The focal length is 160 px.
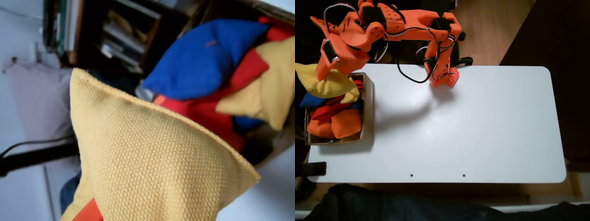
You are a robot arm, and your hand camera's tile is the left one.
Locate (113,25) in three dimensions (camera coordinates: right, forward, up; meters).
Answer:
(-0.116, 0.557, 0.304)

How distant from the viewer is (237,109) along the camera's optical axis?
14.9 centimetres

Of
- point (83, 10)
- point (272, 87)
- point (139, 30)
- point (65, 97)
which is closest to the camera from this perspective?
point (272, 87)

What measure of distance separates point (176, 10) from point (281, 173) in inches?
25.09

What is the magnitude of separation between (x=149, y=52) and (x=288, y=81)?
618mm

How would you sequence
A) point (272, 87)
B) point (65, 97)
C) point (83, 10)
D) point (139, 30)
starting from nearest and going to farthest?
point (272, 87)
point (83, 10)
point (139, 30)
point (65, 97)

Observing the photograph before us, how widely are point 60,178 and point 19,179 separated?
225 millimetres

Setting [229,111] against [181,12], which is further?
[181,12]

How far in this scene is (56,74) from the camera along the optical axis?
78.5 cm

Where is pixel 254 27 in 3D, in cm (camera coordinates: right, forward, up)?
(9.3, 13.7, 7.3)

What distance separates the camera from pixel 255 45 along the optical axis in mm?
148

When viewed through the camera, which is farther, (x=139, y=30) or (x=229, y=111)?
(x=139, y=30)

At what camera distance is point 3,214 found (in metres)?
0.93

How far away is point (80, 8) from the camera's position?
456 mm

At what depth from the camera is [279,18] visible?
0.12 meters

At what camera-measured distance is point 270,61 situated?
12.6 centimetres

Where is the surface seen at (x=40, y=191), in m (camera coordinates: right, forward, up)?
(-0.680, 1.021, -0.505)

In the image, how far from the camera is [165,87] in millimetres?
166

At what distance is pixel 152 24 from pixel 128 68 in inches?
7.62

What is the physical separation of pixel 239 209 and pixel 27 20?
3.668 feet

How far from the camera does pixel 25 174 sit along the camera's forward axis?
0.98 meters

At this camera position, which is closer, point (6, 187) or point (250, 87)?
point (250, 87)

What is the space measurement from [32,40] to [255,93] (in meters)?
0.98
